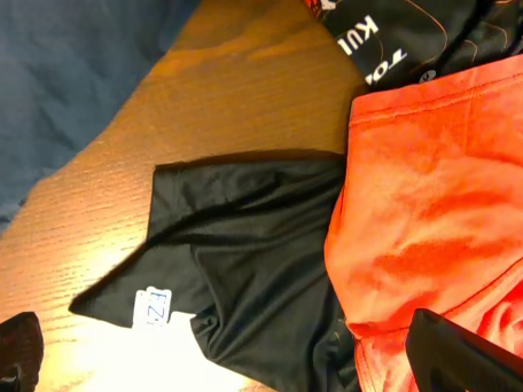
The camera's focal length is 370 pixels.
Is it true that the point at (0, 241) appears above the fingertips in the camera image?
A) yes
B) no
A

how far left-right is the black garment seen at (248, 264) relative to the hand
right by 1.9 centimetres

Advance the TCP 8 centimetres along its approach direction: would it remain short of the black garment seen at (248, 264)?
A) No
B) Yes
B

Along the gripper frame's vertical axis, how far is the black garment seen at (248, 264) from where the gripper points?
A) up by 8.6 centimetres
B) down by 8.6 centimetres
B

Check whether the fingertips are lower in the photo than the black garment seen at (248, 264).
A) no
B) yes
B

